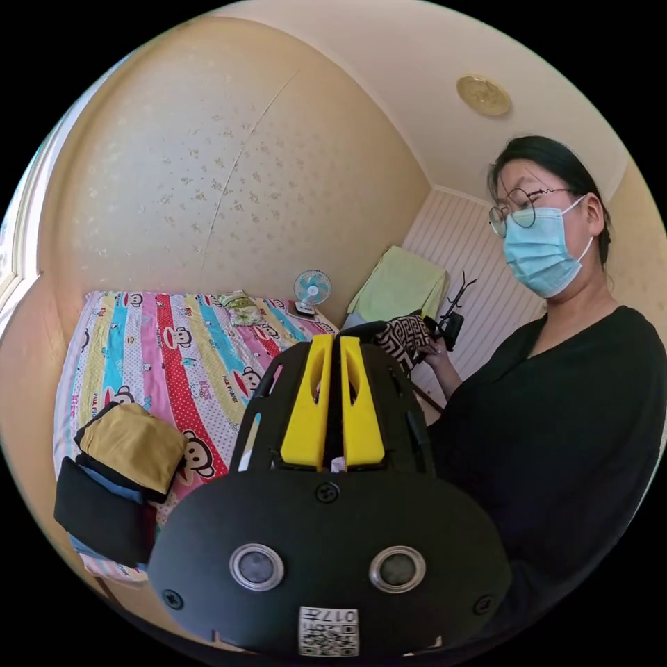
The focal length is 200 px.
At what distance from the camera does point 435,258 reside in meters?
2.62

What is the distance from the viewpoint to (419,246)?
2.75m

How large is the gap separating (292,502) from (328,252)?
2422 mm

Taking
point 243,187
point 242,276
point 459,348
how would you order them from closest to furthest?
point 243,187
point 242,276
point 459,348

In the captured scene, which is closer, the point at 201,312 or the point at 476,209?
the point at 201,312

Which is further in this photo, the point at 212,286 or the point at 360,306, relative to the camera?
the point at 360,306

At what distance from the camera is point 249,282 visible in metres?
1.81

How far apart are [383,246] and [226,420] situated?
2.91 metres

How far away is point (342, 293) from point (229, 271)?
162.5cm

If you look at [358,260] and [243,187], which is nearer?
[243,187]

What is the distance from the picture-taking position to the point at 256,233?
1.56 meters

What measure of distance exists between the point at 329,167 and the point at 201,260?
1516 millimetres

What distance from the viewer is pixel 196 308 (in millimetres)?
1342

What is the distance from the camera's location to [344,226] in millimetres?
2096

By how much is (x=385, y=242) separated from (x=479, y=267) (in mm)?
1451

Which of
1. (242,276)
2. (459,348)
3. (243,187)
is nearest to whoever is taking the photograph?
(243,187)

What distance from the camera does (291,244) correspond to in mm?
1853

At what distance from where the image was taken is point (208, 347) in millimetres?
1099

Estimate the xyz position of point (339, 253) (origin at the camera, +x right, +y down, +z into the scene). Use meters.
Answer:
(0.037, -1.085, 2.313)

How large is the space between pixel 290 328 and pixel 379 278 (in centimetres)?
170.1

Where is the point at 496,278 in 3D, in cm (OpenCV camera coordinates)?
(223.4, -85.6, 212.3)

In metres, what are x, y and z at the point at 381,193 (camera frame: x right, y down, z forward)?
(0.576, -1.889, 2.079)

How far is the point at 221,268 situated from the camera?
1533 millimetres
